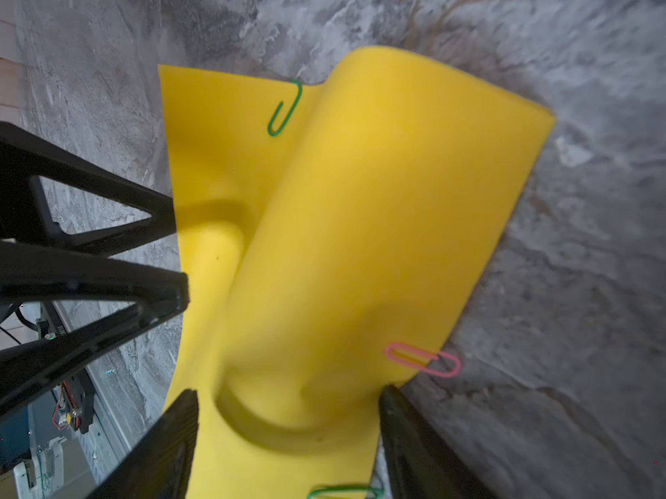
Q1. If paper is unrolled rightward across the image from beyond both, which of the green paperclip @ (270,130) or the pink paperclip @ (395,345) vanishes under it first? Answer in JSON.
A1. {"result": "the green paperclip"}

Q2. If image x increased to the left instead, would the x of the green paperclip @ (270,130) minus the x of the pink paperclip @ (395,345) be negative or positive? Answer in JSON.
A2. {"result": "positive"}

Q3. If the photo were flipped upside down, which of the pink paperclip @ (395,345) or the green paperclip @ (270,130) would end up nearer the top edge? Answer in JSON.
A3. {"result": "the pink paperclip"}

